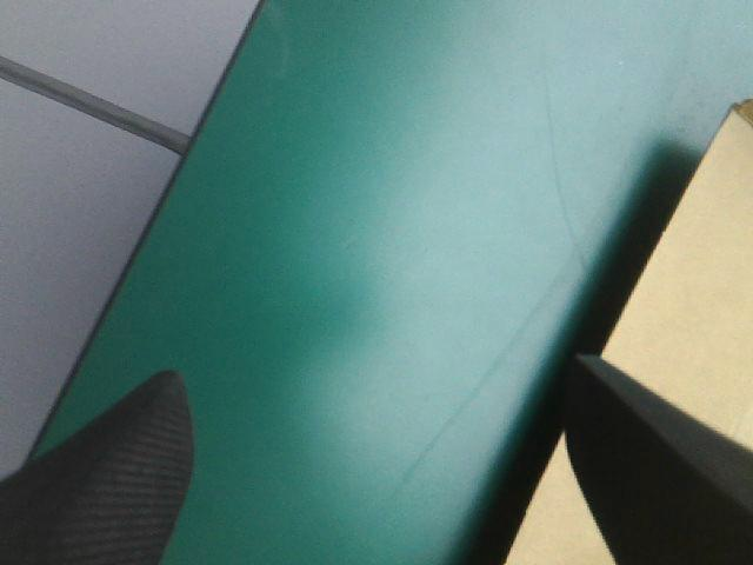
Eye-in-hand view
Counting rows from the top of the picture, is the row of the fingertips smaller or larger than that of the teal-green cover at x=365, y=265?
larger
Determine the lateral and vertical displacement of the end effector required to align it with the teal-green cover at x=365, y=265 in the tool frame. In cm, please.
0.3 centimetres left, 2.7 centimetres down
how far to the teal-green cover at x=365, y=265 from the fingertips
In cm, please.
14.6 centimetres
